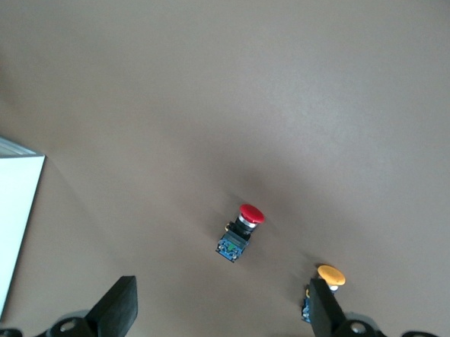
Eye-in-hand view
<question>Determine whether the red-capped button seen at (249, 211) is positioned to the right of the gripper in the frame.</question>
<answer>Yep</answer>
<question>Tell me whether the jaws would still fall short of the red-capped button seen at (249, 211) once pushed 11 centimetres along their axis.</question>
<answer>Yep</answer>
<question>Is the orange-yellow-capped button seen at (333, 278) positioned less than 52 centimetres from the arm's fingertips?</question>
<answer>Yep</answer>
